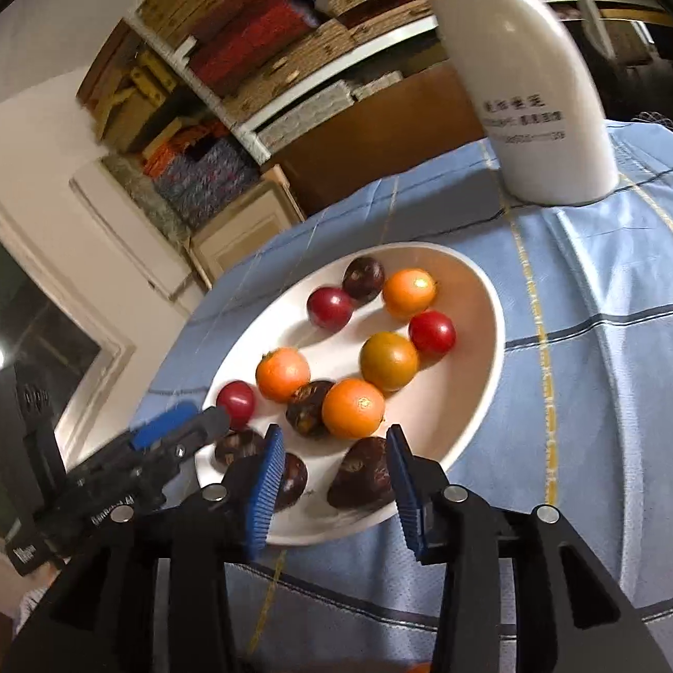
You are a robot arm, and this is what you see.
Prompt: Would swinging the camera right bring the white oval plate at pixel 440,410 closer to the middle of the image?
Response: yes

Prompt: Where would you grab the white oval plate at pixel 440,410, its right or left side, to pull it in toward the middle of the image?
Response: left

